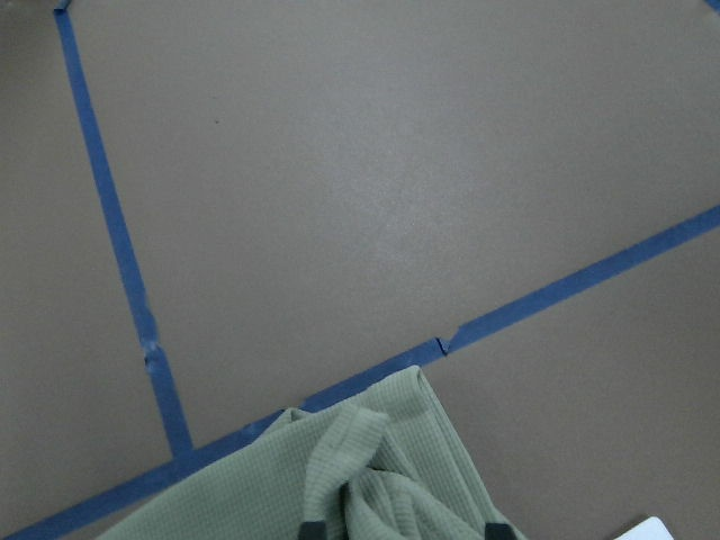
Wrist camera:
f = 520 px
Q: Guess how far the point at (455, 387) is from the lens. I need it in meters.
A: The camera is 0.236 m from the point at (455, 387).
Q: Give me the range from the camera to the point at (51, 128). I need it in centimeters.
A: About 32.9 cm.
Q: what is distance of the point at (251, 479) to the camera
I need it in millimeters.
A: I'd estimate 205 mm.
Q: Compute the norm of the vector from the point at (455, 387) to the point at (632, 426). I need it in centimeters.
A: They're about 7.7 cm apart.
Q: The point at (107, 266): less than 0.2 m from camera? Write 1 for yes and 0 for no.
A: 0
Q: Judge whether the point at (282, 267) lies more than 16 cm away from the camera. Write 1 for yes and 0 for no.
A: 1
